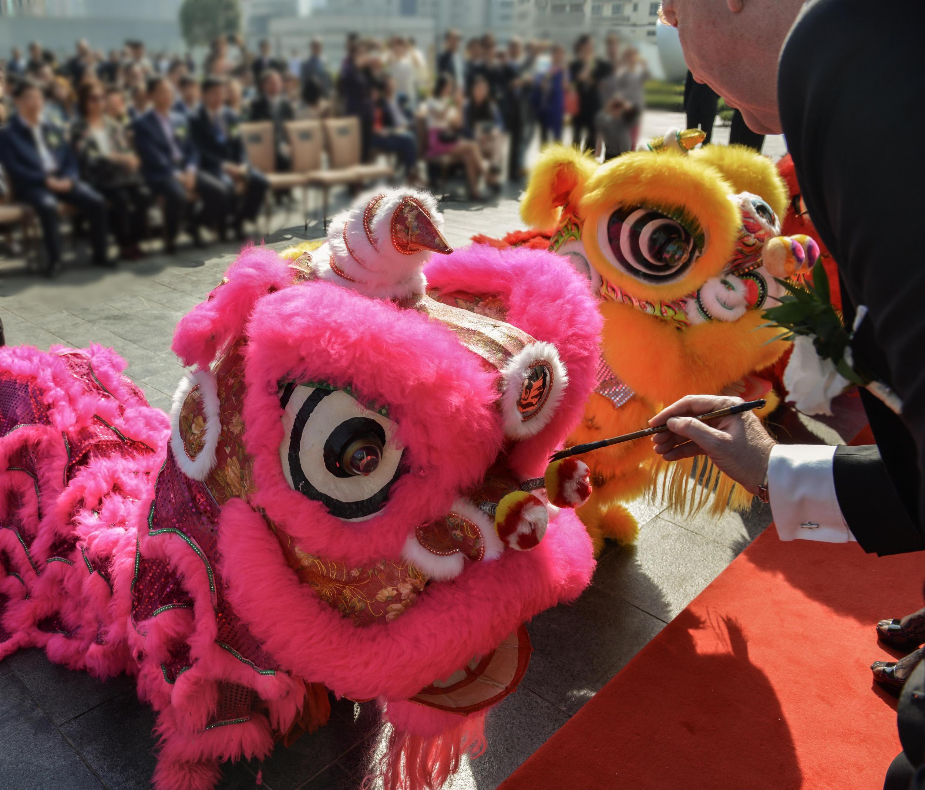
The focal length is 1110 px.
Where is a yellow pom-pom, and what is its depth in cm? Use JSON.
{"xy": [521, 520], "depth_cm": 107.2}
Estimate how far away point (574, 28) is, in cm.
58.4
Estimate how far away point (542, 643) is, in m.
1.528
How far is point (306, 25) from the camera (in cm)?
53.5
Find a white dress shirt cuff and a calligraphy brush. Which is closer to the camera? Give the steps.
White dress shirt cuff: at (806, 494), depth ≈ 105.3 cm
Calligraphy brush: at (653, 431), depth ≈ 117.4 cm
Compare the depths: 105.3 < 117.4
Answer: white dress shirt cuff
